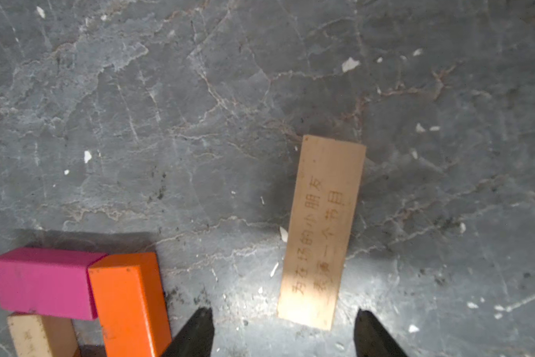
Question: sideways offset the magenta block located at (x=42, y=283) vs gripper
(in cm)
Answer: 12.7 cm to the left

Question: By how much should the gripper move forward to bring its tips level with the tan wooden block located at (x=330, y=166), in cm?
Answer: 2.9 cm

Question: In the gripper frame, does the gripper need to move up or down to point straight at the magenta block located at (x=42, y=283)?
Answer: Down

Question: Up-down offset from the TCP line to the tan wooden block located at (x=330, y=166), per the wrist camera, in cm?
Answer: 4.4 cm up

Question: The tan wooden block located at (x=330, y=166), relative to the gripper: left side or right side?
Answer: Right

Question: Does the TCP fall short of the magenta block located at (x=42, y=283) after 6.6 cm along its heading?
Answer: No

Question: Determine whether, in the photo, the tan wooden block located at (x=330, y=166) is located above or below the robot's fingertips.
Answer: Above

